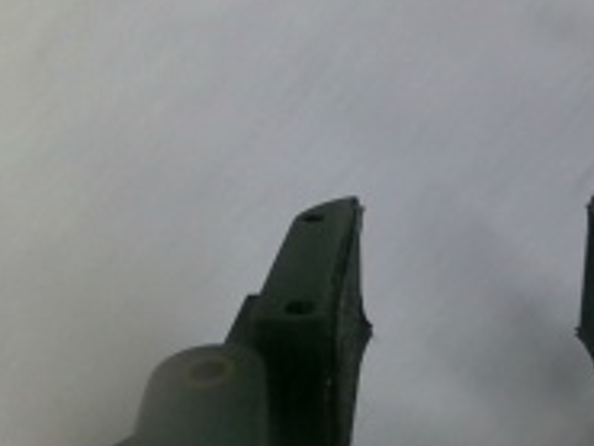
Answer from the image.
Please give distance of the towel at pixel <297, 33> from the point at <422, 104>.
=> 1.9 in.
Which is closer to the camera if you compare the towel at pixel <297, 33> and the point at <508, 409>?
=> The point at <508, 409>.
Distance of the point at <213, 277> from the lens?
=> 7.1 in.
